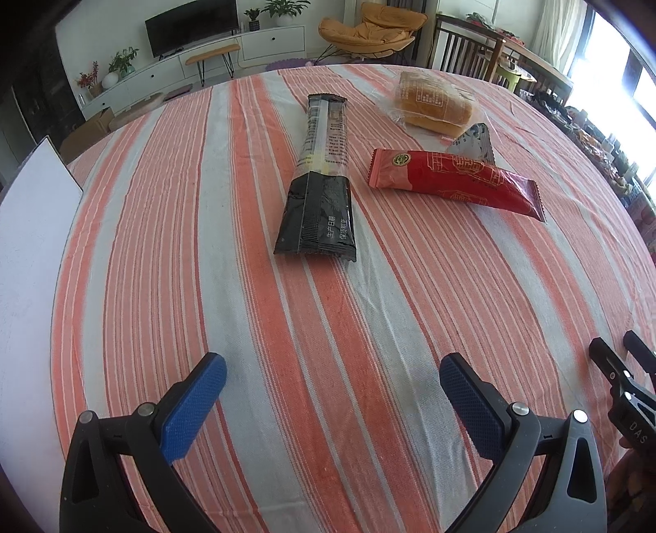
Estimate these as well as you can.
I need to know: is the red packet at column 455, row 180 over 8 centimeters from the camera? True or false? true
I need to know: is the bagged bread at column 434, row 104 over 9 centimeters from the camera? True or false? true
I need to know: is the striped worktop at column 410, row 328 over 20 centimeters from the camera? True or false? false
